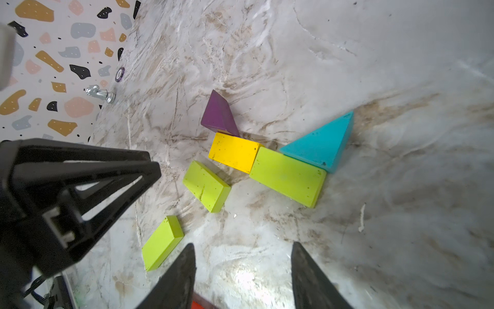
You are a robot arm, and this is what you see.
What planar move lines the claw up with the teal triangle, no forward motion (centimetres)? Return JSON. Count right and down as positive.
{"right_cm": 5.2, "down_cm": -3.5}
Which is closer to the gripper's jaws: the purple block at x=218, y=121, or the lime green block at x=296, y=178? Return JSON.
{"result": "lime green block"}
How much does the wrist need to advance for the fingertips to be even with the teal triangle (centimetres)? Return JSON.
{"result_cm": 4.9}
